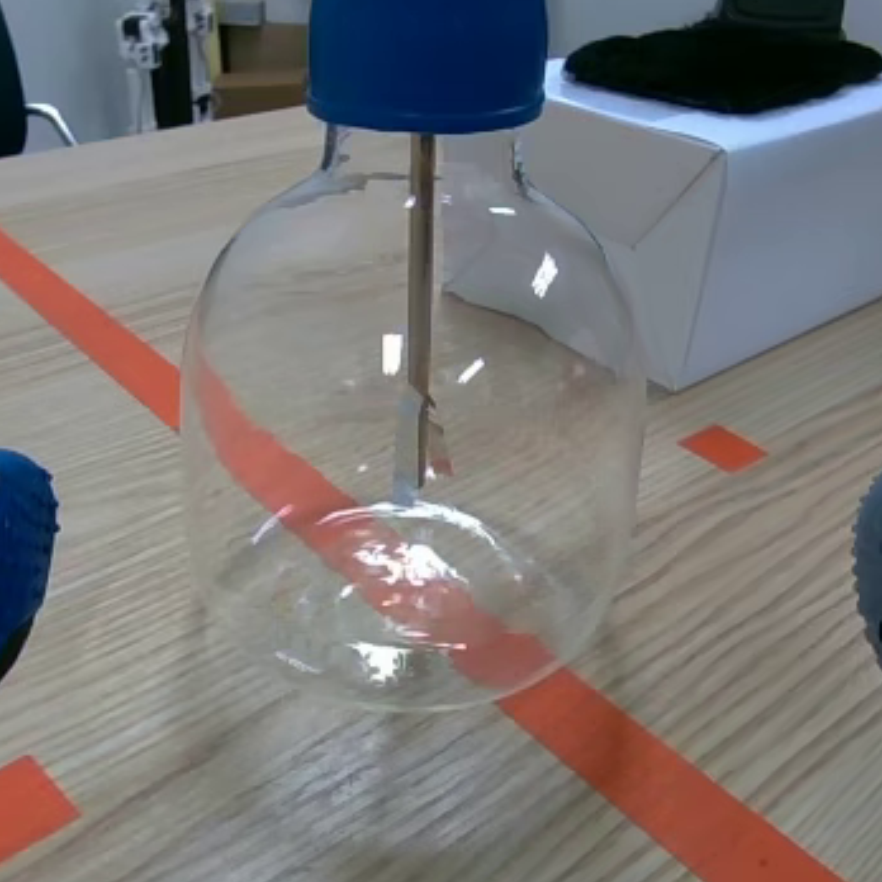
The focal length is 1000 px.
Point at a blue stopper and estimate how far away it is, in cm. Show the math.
Position in the image: (429, 41)
Endpoints: (313, 2), (544, 9)
Size in pixels = √((544 − 313)² + (9 − 2)²) = 231 px
Physical size ≈ 3.6 cm
Distance = focal length × physical size / size in pixels = 1000 × 3.6 / 231 = 15.6 cm
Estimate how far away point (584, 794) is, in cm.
18.5
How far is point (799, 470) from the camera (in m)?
0.278
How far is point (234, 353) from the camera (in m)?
0.169
